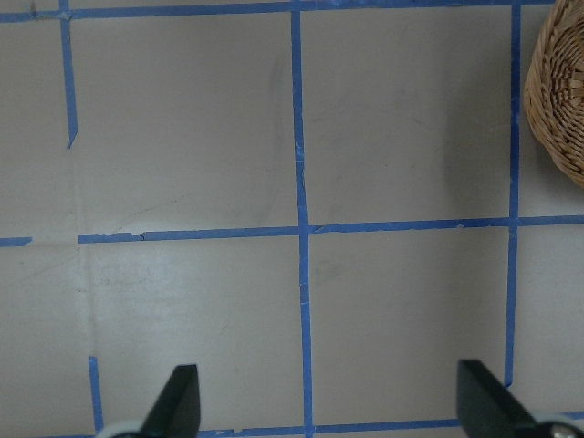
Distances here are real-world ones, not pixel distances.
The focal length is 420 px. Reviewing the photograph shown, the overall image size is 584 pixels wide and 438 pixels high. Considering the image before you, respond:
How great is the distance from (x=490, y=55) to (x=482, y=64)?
1.3 centimetres

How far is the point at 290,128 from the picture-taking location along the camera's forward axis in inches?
17.97

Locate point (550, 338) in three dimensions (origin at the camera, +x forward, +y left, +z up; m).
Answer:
(0.491, -0.296, -0.143)

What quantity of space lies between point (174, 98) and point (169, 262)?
179mm

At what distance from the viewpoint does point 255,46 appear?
17.55 inches

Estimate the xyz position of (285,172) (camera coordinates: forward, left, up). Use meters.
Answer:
(0.462, 0.014, 0.048)

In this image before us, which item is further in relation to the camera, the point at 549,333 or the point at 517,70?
the point at 549,333

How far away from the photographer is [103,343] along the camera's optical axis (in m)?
0.480

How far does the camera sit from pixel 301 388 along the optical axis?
1.613ft

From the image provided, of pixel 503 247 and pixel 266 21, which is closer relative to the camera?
pixel 266 21

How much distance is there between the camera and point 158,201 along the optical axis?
46.2 cm

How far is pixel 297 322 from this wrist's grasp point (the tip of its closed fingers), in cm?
32.9

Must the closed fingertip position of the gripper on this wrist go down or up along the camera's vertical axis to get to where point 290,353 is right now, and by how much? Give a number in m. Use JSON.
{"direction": "down", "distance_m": 0.099}

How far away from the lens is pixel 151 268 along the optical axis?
471 mm

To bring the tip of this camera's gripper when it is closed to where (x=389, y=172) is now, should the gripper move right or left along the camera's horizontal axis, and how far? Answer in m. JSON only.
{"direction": "right", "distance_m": 0.090}

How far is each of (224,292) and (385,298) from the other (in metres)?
0.184

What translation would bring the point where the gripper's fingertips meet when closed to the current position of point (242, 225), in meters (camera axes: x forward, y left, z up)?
(0.308, 0.072, 0.049)

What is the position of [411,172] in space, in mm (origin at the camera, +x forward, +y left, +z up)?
(465, -126, 49)

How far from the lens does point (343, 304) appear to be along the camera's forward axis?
481 mm

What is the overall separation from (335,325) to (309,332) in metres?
0.030

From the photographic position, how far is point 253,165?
460 mm

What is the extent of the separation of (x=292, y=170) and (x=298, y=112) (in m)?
0.062

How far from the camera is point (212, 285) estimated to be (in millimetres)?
475

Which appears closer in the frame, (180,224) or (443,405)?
(180,224)

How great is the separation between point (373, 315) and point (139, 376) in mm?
279
